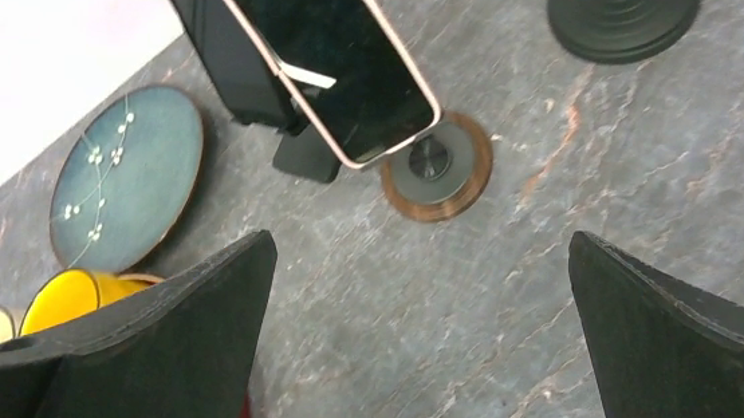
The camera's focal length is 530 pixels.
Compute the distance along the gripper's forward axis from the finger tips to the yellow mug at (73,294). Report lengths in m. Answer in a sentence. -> Only counting the approach direction, the yellow mug at (73,294) is forward of the fingertip plane by 0.11 m.
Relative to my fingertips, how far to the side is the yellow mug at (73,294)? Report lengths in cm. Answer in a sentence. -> The arm's lateral step to align the jaws with the yellow mug at (73,294) is 28 cm to the left.
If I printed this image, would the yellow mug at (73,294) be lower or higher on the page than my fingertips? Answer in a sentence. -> The yellow mug at (73,294) is lower in the image.
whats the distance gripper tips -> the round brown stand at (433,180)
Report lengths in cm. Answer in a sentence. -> The Euclidean distance from the gripper fingertips to the round brown stand at (433,180) is 25 cm.
